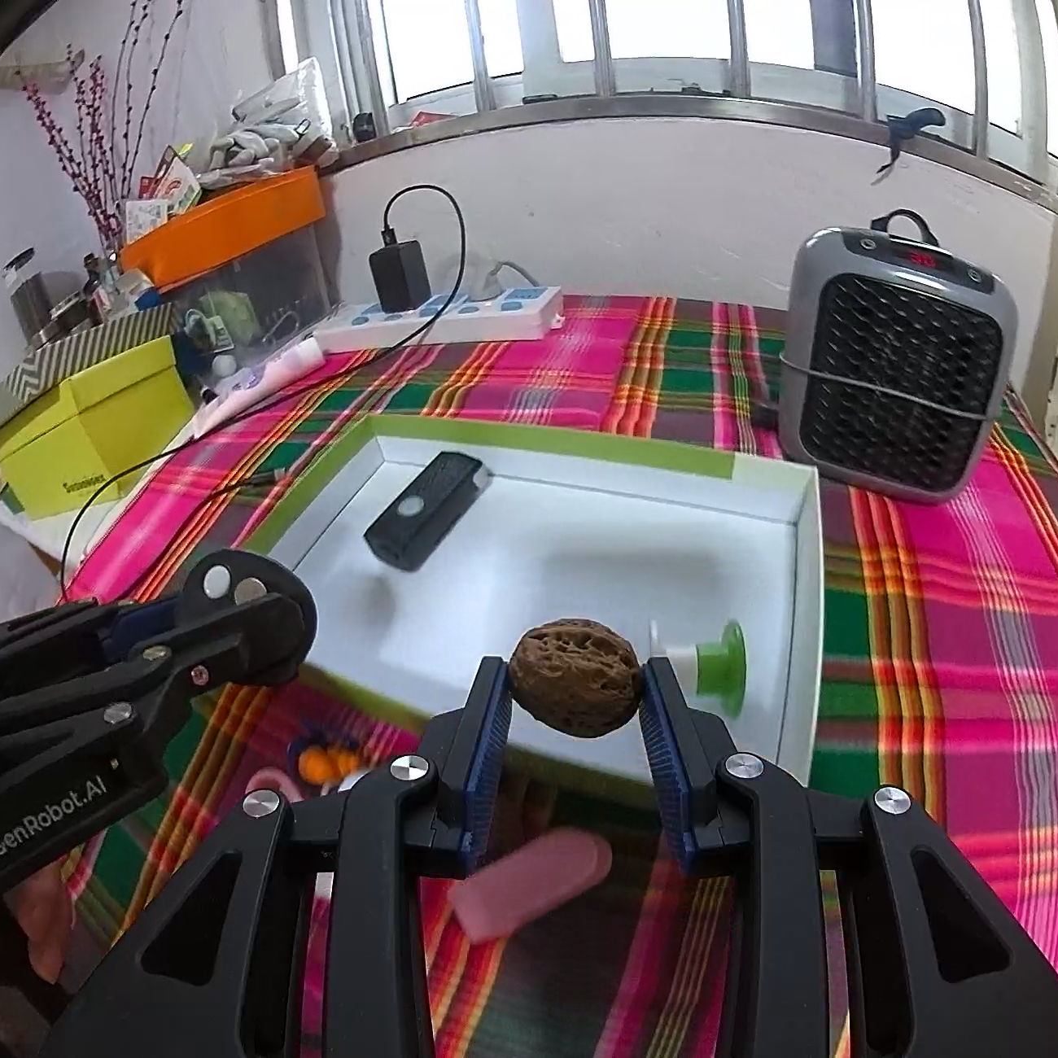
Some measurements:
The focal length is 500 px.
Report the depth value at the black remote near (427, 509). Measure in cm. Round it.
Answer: 22 centimetres
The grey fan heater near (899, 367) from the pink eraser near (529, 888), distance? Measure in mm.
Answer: 244 millimetres
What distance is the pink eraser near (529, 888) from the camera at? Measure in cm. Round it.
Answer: 11 centimetres
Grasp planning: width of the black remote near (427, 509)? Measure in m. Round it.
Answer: 0.03 metres
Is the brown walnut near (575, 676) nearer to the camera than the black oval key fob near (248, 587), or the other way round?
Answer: the brown walnut
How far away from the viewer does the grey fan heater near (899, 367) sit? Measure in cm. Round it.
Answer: 18 centimetres
